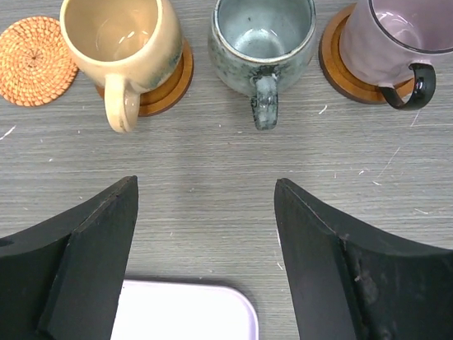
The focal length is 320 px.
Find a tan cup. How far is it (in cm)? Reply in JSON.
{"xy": [119, 25], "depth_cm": 31.6}
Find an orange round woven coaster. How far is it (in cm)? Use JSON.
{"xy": [31, 66], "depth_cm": 36.0}
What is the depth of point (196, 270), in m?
0.317
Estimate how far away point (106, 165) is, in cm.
34.1
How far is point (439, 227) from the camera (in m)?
0.304
